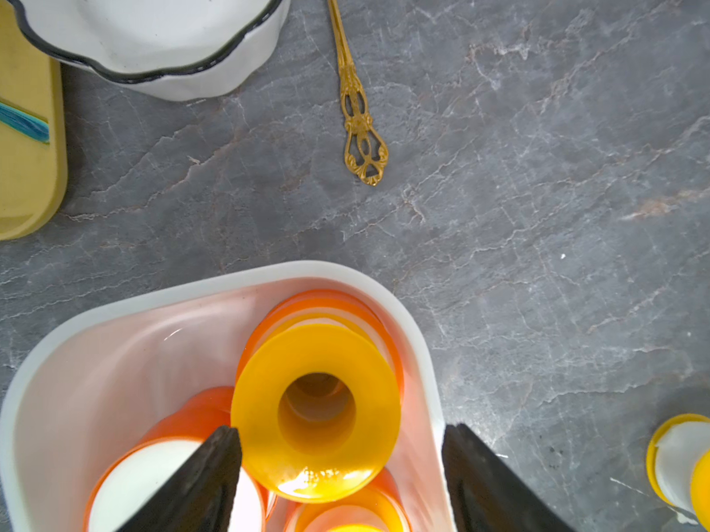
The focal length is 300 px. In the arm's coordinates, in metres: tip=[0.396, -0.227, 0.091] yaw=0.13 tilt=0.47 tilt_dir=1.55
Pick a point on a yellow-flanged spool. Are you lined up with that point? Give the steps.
Yellow-flanged spool: at (316, 412)
Spot straight below the gripper: (337, 411)
Offset right in the picture ≈ -0.007 m
Offset up in the picture ≈ -0.002 m
Picture right, in the arm's axes = (cos(yaw), sin(yaw)) = (cos(0.13), sin(0.13)) = (0.992, 0.130)
Picture up, in the arm's axes = (-sin(yaw), cos(yaw)) = (-0.130, 0.992)
Move = offset right × picture right + offset up × picture up = -0.007 × (0.992, 0.130) + (-0.002) × (-0.130, 0.992) = (-0.007, -0.003) m
Target = tip + move = (0.396, -0.227) + (-0.007, -0.003) = (0.389, -0.230) m
Distance to move = √((-0.007)² + (-0.003)²) = 0.008 m
Lined up (within 0.02 m)? 0.008 < 0.02, so yes
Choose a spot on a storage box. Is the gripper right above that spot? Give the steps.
Storage box: at (309, 269)
Spot straight below the gripper: (337, 411)
Offset right in the picture ≈ -0.010 m
Offset up in the picture ≈ 0.050 m
Picture right, in the arm's axes = (cos(yaw), sin(yaw)) = (cos(0.13), sin(0.13)) = (0.992, 0.130)
Picture up, in the arm's axes = (-sin(yaw), cos(yaw)) = (-0.130, 0.992)
Move = offset right × picture right + offset up × picture up = -0.010 × (0.992, 0.130) + 0.050 × (-0.130, 0.992) = (-0.016, 0.048) m
Target = tip + move = (0.396, -0.227) + (-0.016, 0.048) = (0.380, -0.179) m
Distance to move = √((-0.016)² + 0.048²) = 0.051 m
Lined up (within 0.02 m)? 0.051 ≥ 0.02, so no
